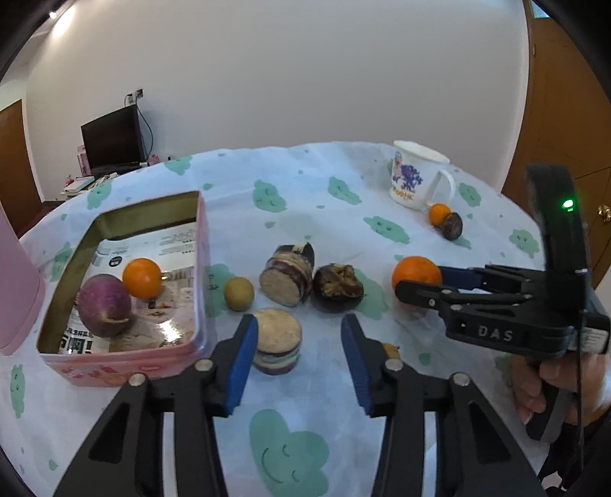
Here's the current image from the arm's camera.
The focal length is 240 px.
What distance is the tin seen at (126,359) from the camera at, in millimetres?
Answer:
102 millimetres
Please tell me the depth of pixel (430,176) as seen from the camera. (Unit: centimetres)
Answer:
30.2 centimetres
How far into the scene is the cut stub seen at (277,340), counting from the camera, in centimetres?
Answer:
13.1 centimetres
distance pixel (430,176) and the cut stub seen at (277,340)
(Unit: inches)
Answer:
12.8 inches
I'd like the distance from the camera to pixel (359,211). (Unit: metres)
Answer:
0.320 metres
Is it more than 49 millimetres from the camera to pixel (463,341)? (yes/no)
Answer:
Yes
